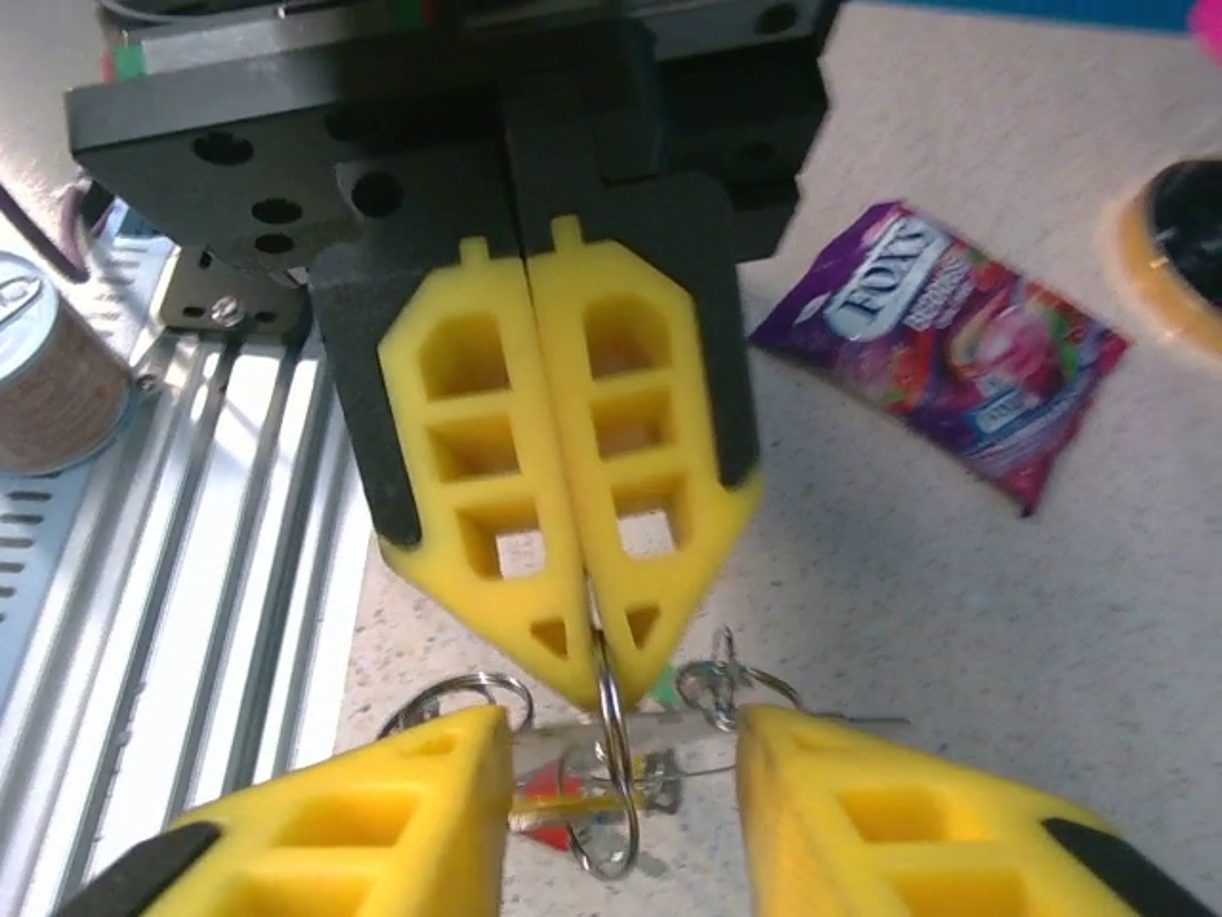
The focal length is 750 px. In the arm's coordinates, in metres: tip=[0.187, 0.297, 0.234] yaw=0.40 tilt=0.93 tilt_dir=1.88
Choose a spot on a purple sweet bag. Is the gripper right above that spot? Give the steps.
Purple sweet bag: at (919, 323)
Spot straight below the gripper: (618, 750)
Gap right in the picture ≈ 0.177 m
Gap up in the picture ≈ 0.225 m
Picture right, in the arm's axes = (cos(yaw), sin(yaw)) = (cos(0.40), sin(0.40)) = (0.921, 0.389)
Picture up, in the arm's axes = (-sin(yaw), cos(yaw)) = (-0.389, 0.921)
Move = gap right × picture right + gap up × picture up = 0.177 × (0.921, 0.389) + 0.225 × (-0.389, 0.921) = (0.075, 0.276) m
Target = tip + move = (0.187, 0.297) + (0.075, 0.276) = (0.262, 0.573) m
Distance to move = √(0.075² + 0.276²) = 0.286 m
Lined up (within 0.02 m)? 0.286 ≥ 0.02, so no
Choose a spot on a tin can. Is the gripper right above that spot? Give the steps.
Tin can: at (65, 386)
Spot straight below the gripper: (618, 750)
Gap right in the picture ≈ -0.207 m
Gap up in the picture ≈ 0.155 m
Picture right, in the arm's axes = (cos(yaw), sin(yaw)) = (cos(0.40), sin(0.40)) = (0.921, 0.389)
Picture up, in the arm's axes = (-sin(yaw), cos(yaw)) = (-0.389, 0.921)
Move = gap right × picture right + gap up × picture up = -0.207 × (0.921, 0.389) + 0.155 × (-0.389, 0.921) = (-0.251, 0.062) m
Target = tip + move = (0.187, 0.297) + (-0.251, 0.062) = (-0.064, 0.359) m
Distance to move = √((-0.251)² + 0.062²) = 0.259 m
Lined up (within 0.02 m)? 0.259 ≥ 0.02, so no
